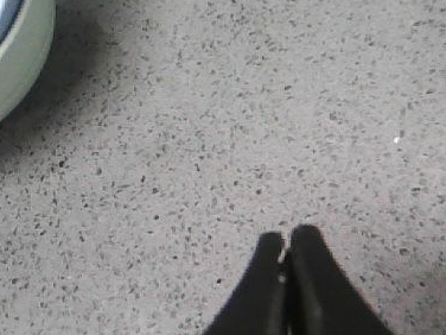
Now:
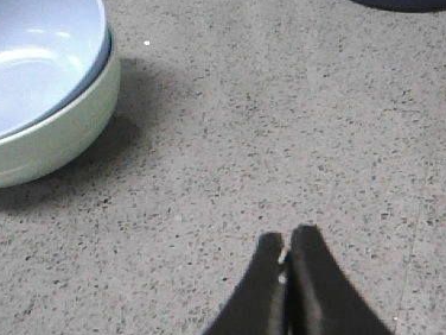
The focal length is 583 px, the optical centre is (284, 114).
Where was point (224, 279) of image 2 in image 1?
[219, 281]
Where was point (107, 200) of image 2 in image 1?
[63, 162]
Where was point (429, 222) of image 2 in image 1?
out of view
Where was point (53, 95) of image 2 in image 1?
out of view
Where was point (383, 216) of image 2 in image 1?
[415, 193]
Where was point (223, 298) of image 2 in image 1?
[219, 307]
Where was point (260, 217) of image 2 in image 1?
[258, 192]
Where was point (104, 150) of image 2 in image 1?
[52, 84]
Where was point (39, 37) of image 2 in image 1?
out of view
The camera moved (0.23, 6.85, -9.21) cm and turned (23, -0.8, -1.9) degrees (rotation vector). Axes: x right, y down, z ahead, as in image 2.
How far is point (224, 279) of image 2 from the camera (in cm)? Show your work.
In image 1: (219, 281)
Lens distortion: small
Without the rotation = (219, 281) rotated by (-23, 0.8, 1.9) degrees = (202, 582)
Parallax in y = 582 − 279 = 303 px
Pixels from centre = 582 − 114 = 468 px
Depth = (focal length × move down − pixels from centre × move ahead) / parallax = (583 × 6.85 − 468 × (-9.21)) / 303 = (3993.55 − (-4310.28)) / 303 = 8303.83 / 303 = 27.4 cm
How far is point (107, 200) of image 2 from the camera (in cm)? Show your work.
In image 1: (63, 162)
Lens distortion: small
Without the rotation = (63, 162) rotated by (-23, 0.8, 1.9) degrees = (40, 410)
Parallax in y = 410 − 200 = 210 px
Pixels from centre = 410 − 114 = 296 px
Depth = (focal length × move down − pixels from centre × move ahead) / parallax = (583 × 6.85 − 296 × (-9.21)) / 210 = (3993.55 − (-2726.16)) / 210 = 6719.71 / 210 = 32.0 cm
